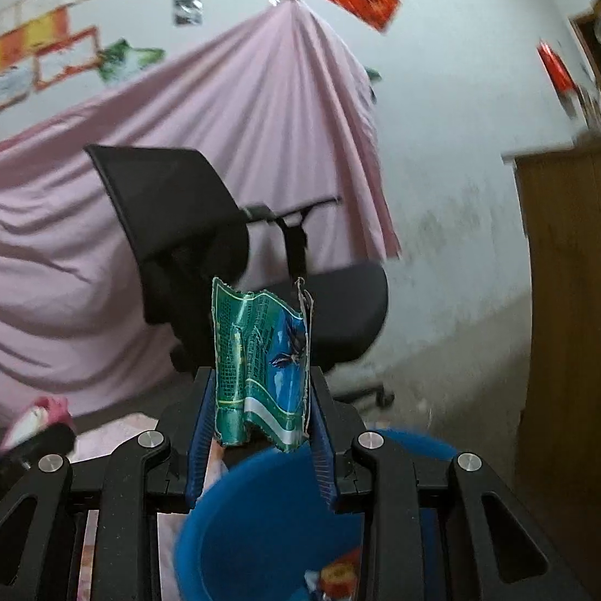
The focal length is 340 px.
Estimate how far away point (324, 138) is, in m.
1.05
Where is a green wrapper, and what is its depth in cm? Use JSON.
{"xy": [262, 362], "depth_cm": 10.8}
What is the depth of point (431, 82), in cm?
111.3
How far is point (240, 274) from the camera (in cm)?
101.4
